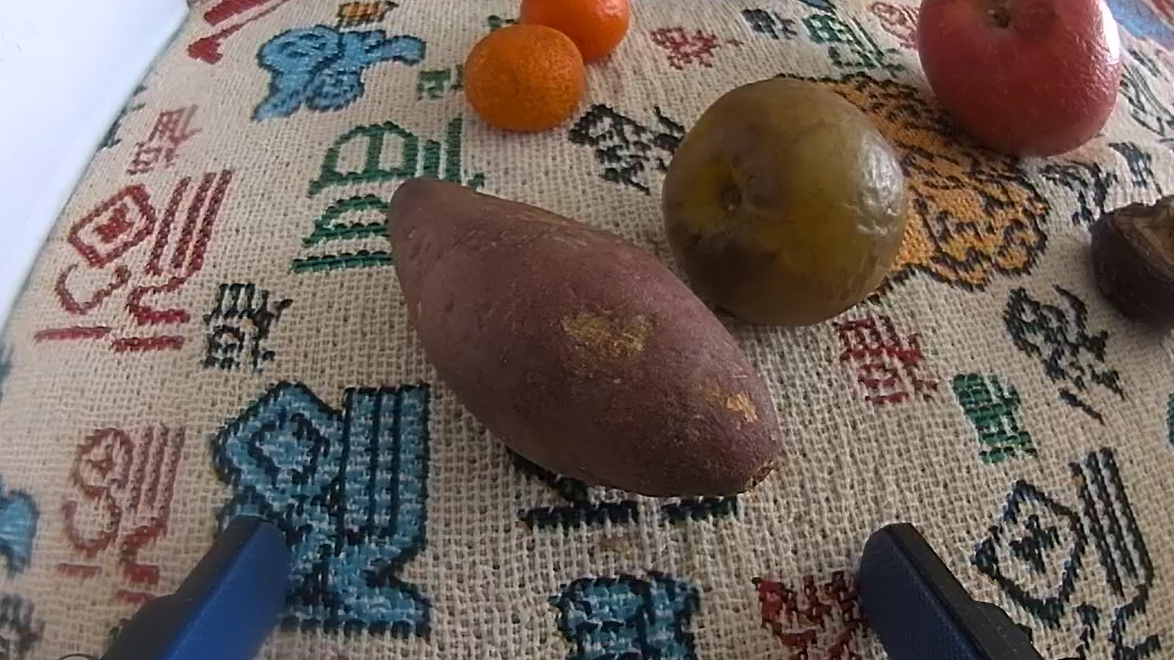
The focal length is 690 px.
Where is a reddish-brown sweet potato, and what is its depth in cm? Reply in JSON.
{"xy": [551, 324], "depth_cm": 9.8}
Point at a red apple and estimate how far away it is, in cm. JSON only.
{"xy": [1016, 37], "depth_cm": 14.8}
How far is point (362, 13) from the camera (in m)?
0.226
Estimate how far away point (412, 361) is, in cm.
13.7
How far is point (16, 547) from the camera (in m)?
0.107
